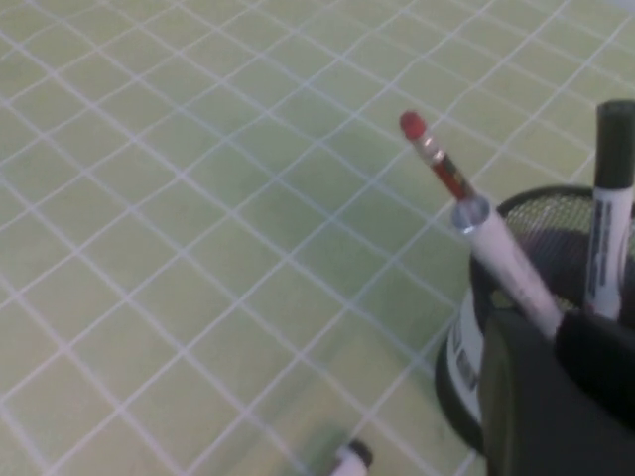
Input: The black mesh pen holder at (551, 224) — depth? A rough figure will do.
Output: 26cm
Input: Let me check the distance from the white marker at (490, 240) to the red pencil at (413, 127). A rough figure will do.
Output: 5cm
